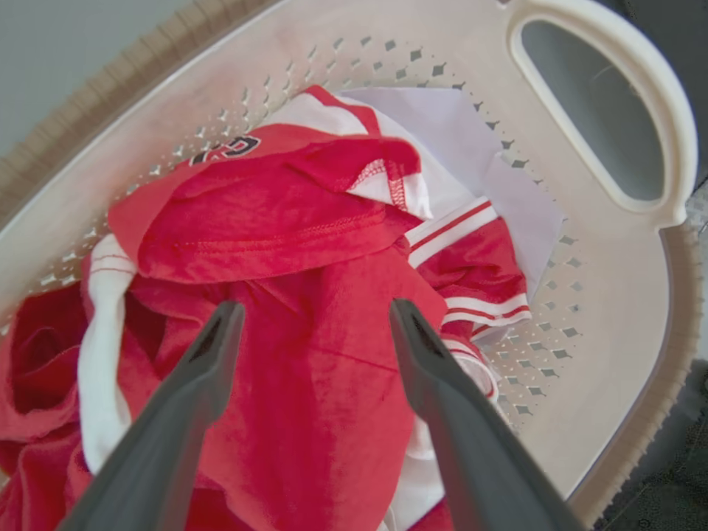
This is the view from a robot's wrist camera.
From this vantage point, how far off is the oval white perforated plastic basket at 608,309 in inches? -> About 7.6 in
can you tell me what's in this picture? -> an open gripper is pointed down at red and white clothes lying in a pale plastic laundry basket with small holes in its sides.
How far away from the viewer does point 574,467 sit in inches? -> About 6.3 in
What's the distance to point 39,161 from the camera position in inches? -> About 3.9 in
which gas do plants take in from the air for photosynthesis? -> carbon dioxide
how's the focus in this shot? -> the fabric is fairly clear, but the gripper's fingers look soft and blurry.
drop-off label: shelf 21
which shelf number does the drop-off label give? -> the label says shelf 21.
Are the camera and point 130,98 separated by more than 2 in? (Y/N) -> Y
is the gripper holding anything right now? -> no, its jaws are open and empty
